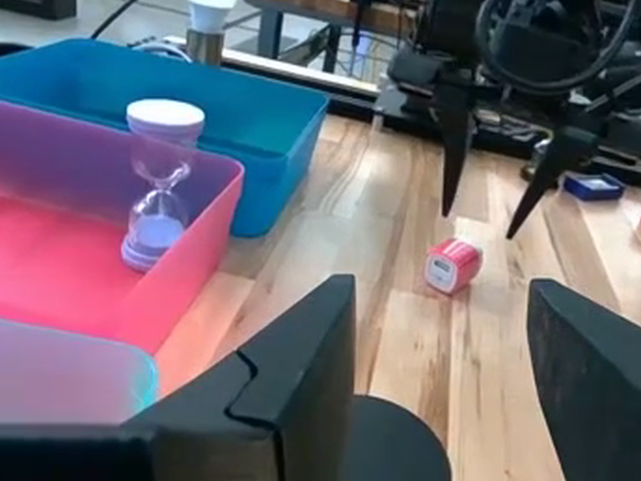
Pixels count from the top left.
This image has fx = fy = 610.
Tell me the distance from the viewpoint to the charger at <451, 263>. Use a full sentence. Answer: The camera's distance to the charger at <451, 263> comes out to 0.405 meters.
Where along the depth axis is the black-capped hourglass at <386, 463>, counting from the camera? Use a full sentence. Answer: The black-capped hourglass at <386, 463> has a depth from the camera of 0.166 meters.
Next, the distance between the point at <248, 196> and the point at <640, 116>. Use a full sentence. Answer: A string stretched from the point at <248, 196> to the point at <640, 116> would measure 0.272 meters.
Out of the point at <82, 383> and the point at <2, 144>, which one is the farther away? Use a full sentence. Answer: Of the point at <82, 383> and the point at <2, 144>, the one with the larger depth is the point at <2, 144>.
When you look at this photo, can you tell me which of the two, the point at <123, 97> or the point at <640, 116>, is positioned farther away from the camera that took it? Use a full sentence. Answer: Looking at the point at <123, 97> and the point at <640, 116>, the one further back is the point at <123, 97>.
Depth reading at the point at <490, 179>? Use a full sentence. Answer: Relative to the camera, the point at <490, 179> sits at a depth of 0.644 meters.
